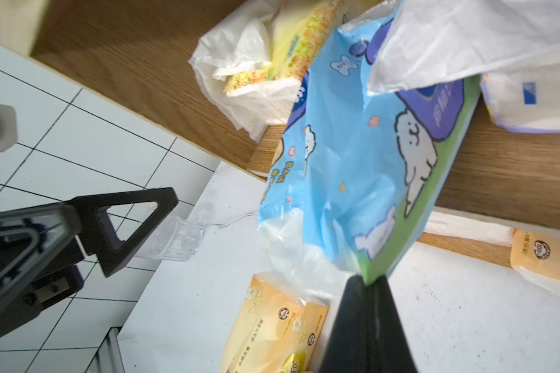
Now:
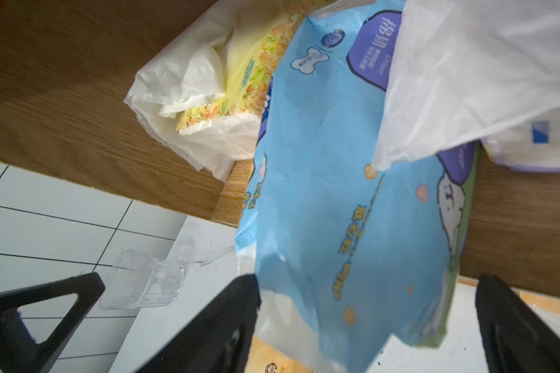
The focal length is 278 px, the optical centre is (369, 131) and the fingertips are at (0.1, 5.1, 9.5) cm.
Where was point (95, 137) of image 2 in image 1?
[164, 84]
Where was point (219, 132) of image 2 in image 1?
[262, 95]
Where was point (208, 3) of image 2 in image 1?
out of view
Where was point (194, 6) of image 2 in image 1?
out of view
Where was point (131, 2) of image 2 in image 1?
out of view
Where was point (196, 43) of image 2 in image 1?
[249, 17]
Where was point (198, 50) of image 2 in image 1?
[250, 24]
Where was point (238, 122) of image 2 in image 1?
[282, 87]
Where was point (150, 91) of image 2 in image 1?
[210, 54]
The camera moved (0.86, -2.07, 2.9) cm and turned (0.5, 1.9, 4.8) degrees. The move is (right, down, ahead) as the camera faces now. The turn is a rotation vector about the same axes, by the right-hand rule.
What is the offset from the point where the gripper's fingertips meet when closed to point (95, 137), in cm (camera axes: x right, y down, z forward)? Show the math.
Match in image 1: (164, 84)
Lens distortion: small
Without the rotation = (164, 84) rotated by (-0.5, -1.9, -4.8) degrees = (146, 103)
Disparity in x = 146 − 95 = 51 px
Pixels from centre = 146 − 369 = -223 px
Depth = (focal length × move right − pixels from centre × move ahead) ÷ disparity = (278 × 0.86 − (-223) × 2.9) ÷ 51 = (239.08 − (-646.7)) ÷ 51 = 885.78 ÷ 51 = 17.4 cm
Right of the camera = (x − centre x) × depth ÷ focal length = (95 − 369) × 17.4 ÷ 278 = -17.1 cm
Down from the camera = (y − centre y) × depth ÷ focal length = (137 − 131) × 17.4 ÷ 278 = 0.4 cm
From the fingertips = (right, down, depth) − fingertips = (-17.1, 0.4, 17.4) − (0.1, 5.1, 9.5) = (-17.2, -4.7, 7.9) cm
Between the fingers? no
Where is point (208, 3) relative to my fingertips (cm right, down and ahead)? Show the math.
Match in image 1: out of view, so can't triangulate
Depth ≈ 21.7 cm
Right of the camera ≈ -12.6 cm
Down from the camera ≈ -9.3 cm
From the fingertips = (right, down, depth) − fingertips = (-12.6, -9.3, 21.7) − (0.1, 5.1, 9.5) = (-12.7, -14.4, 12.2) cm
Between the fingers? no
